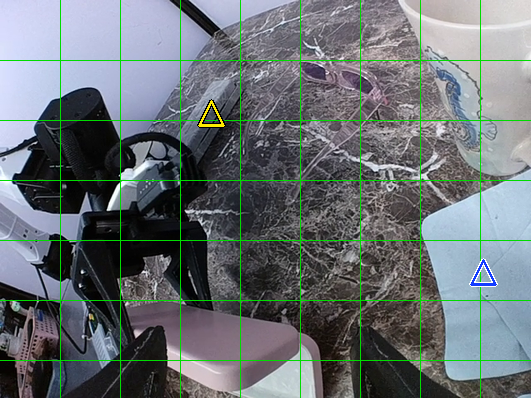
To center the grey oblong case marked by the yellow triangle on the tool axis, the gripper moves 8 cm to the left and 2 cm up.
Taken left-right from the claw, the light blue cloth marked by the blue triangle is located 15 cm to the right.
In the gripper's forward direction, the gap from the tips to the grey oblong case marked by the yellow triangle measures 39 cm.
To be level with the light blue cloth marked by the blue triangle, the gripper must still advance 5 cm.
